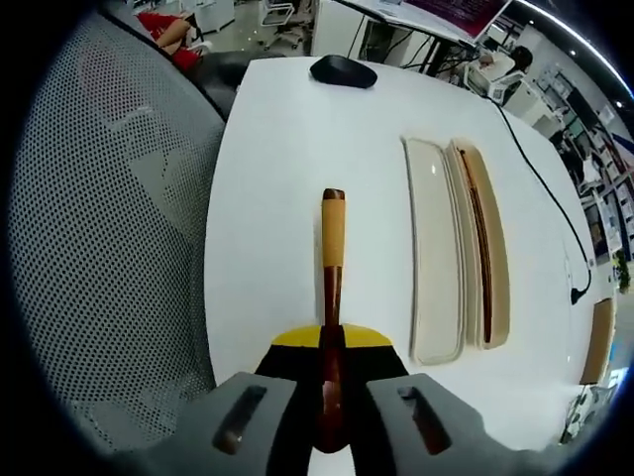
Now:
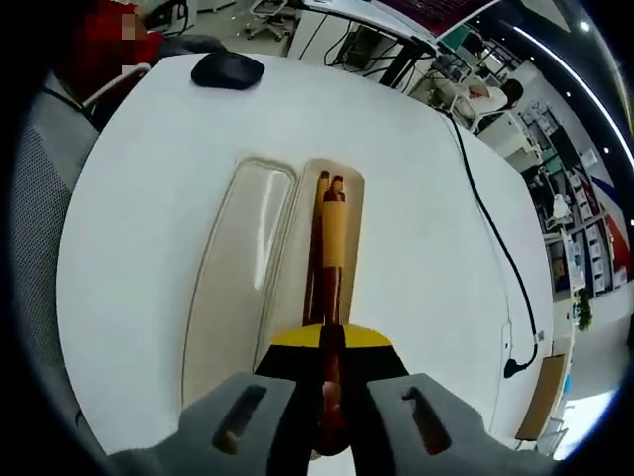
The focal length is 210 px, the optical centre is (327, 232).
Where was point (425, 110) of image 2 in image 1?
[474, 97]
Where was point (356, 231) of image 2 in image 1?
[488, 182]
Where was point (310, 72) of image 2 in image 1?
[398, 75]
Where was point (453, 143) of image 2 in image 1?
[500, 122]
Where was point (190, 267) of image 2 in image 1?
[406, 213]
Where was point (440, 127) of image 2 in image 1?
[487, 110]
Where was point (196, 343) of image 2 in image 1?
[424, 271]
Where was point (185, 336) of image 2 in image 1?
[415, 267]
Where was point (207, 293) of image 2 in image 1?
[423, 230]
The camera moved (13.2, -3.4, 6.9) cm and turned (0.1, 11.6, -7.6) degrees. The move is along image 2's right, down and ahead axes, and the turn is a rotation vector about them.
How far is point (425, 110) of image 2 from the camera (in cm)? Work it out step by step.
Match in image 1: (474, 97)
Lens distortion: too large to triangulate
Depth by eye: about 33.4 cm
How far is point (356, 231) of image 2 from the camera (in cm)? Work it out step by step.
Match in image 1: (488, 182)
Lens distortion: too large to triangulate
Depth by eye: about 15.5 cm
